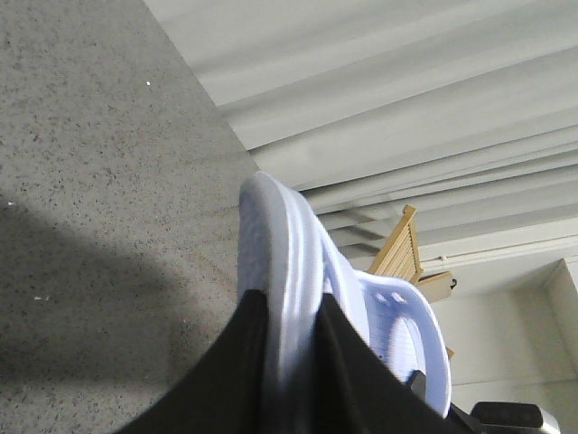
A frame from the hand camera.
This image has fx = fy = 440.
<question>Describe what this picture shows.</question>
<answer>Dark, blurry gripper fingers reach in from the bottom edge towards a pale blue, rounded item over a grey speckled surface, with white shapes and a tan slatted object in the background.</answer>
<question>Is the spot at pixel (136, 172) or is the pale blue slipper near (279, 235) the farther one from the camera?</question>
<answer>the spot at pixel (136, 172)</answer>
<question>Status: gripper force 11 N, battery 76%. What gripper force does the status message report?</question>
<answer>The reported gripper force is 11 N.</answer>
<question>Camera distance of the spot near (397, 334), in inches?</question>
<answer>11.7 in</answer>
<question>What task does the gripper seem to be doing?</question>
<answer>Gripping a pale blue item</answer>
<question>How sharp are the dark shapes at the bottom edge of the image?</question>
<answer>They are blurry and out of focus.</answer>
